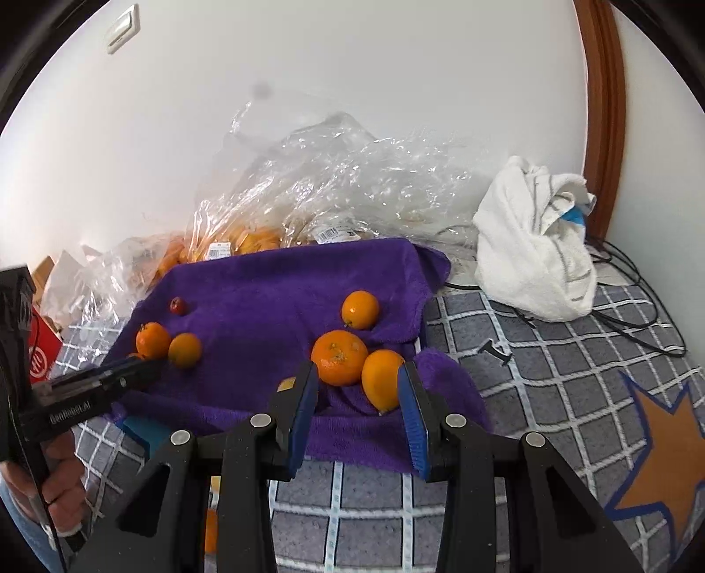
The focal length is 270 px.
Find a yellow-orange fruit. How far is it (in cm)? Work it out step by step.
Pixel: (381, 385)
Edge pixels: (377, 409), (385, 349)
Apparent size = sqrt((385 - 377)^2 + (409 - 349)^2) = 61 px
Actual size ≈ 3.9 cm
Depth = focal length * actual size / apparent size = 270 * 3.9 / 61 = 17.3 cm
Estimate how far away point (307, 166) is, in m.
0.357
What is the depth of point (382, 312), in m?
0.248
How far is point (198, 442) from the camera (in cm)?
6.5
